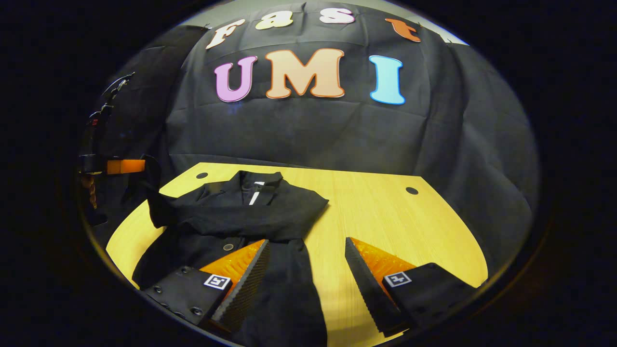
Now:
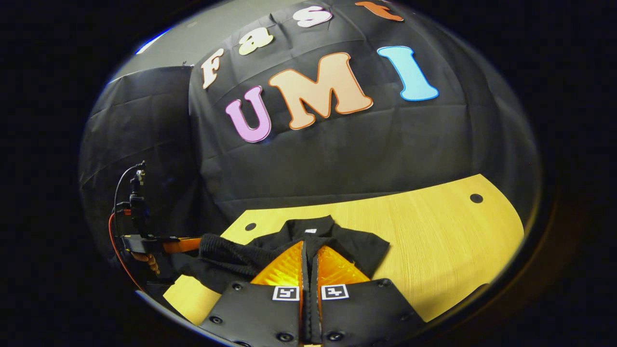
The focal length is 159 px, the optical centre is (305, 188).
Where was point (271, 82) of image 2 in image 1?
[267, 55]
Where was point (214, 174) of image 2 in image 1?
[178, 125]
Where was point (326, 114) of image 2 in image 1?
[301, 92]
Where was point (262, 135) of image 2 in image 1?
[238, 97]
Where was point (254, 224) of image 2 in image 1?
[206, 174]
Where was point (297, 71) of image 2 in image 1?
[293, 53]
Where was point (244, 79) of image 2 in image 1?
[245, 48]
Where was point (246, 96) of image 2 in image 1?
[239, 62]
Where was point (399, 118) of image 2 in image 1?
[361, 112]
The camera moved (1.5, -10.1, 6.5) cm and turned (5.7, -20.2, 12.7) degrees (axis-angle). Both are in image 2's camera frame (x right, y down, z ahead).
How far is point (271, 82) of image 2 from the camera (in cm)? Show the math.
In image 1: (267, 55)
Lens distortion: too large to triangulate
Depth by eye: about 55.7 cm
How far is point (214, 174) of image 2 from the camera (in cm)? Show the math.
In image 1: (178, 125)
Lens distortion: too large to triangulate
Depth by eye: about 97.9 cm
